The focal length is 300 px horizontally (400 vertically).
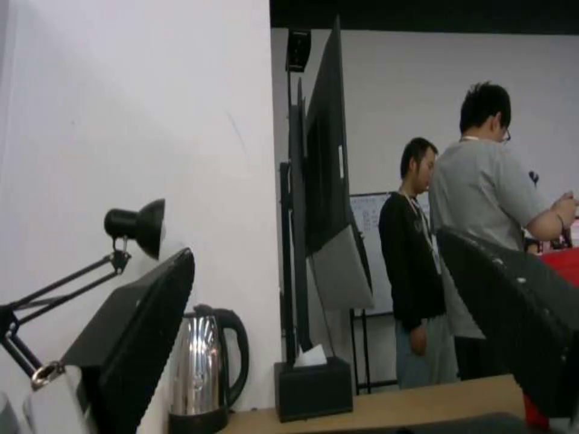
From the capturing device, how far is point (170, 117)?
0.97m

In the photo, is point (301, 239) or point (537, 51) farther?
point (537, 51)

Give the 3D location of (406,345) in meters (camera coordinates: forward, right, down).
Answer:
(1.711, 0.682, 0.537)

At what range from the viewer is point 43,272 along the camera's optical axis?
2.803ft

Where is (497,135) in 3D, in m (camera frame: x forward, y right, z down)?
(1.343, 0.967, -0.311)

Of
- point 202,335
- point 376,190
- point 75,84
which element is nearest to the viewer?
point 202,335

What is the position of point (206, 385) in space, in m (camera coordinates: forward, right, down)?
(0.752, -0.217, 0.314)

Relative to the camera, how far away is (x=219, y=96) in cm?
99.5

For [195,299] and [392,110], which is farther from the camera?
[392,110]

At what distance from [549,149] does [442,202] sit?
2.92 metres

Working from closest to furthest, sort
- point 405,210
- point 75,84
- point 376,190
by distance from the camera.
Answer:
point 75,84 < point 405,210 < point 376,190

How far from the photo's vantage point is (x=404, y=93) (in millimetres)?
3208

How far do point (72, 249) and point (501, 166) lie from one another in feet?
5.11

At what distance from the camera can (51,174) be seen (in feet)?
2.95

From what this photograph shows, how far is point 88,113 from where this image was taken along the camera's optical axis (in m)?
0.94

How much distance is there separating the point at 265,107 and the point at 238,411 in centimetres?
74.1

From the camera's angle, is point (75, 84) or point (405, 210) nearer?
point (75, 84)

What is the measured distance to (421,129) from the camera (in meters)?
3.17

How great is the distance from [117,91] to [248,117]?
1.438ft

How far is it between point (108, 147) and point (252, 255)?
537 millimetres

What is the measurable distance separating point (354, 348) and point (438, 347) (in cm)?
105.3

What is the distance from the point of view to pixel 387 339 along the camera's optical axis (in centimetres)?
269.9

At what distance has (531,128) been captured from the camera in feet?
10.60
